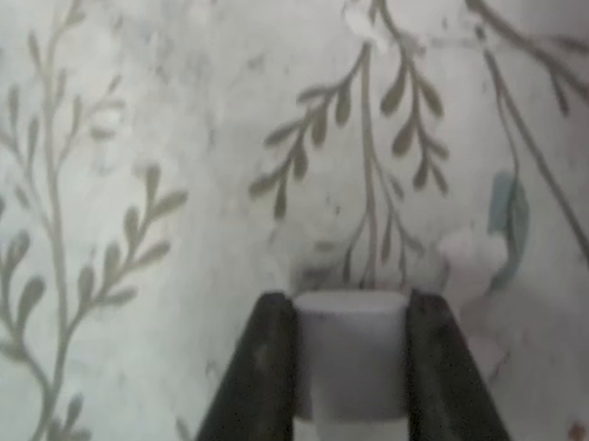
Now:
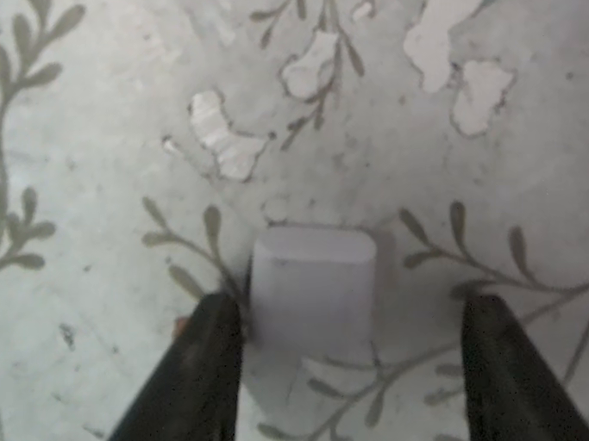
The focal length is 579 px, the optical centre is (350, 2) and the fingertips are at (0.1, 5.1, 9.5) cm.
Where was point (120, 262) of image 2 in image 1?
out of view
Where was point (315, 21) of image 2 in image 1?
[355, 284]
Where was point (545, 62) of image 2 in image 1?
[533, 345]
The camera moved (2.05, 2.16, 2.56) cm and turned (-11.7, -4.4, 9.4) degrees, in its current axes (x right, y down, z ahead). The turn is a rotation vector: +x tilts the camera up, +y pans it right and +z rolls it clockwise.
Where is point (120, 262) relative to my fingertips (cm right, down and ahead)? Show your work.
Match in image 1: out of view, so can't triangulate
Depth ≈ 9.5 cm
Right of the camera ≈ -3.8 cm
Down from the camera ≈ 4.0 cm
Offset = (right, down, depth) − fingertips = (-3.8, 4.0, 9.5) − (0.1, 5.1, 9.5) = (-3.9, -1.1, 0.0) cm
Would closing now pinch that exact spot? maybe
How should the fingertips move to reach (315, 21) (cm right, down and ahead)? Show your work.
Match in image 1: (355, 284)
Lens distortion: small, but non-square pixels can throw off triangulation
Depth ≈ 8.6 cm
Right of the camera = (x − centre x) × depth / focal length = (315 − 350) × 8.6 / 579 = -0.5 cm
Down from the camera = (y − centre y) × depth / focal length = (21 − 2) × 8.6 / 579 = 0.3 cm
Offset = (right, down, depth) − fingertips = (-0.5, 0.3, 8.6) − (0.1, 5.1, 9.5) = (-0.6, -4.8, -0.9) cm
Would closing now pinch that exact spot? no
